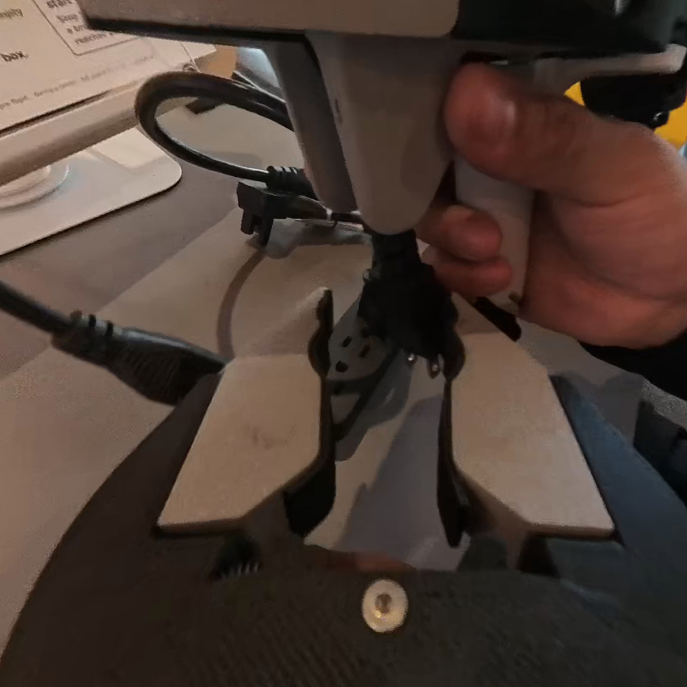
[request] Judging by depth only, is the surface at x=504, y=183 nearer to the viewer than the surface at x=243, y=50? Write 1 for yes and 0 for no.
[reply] 1
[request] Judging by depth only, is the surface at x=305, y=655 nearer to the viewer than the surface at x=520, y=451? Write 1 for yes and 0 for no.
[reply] 1
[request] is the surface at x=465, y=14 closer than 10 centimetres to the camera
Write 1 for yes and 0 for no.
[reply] 1
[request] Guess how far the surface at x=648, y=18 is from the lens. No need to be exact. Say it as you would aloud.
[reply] Seven centimetres.
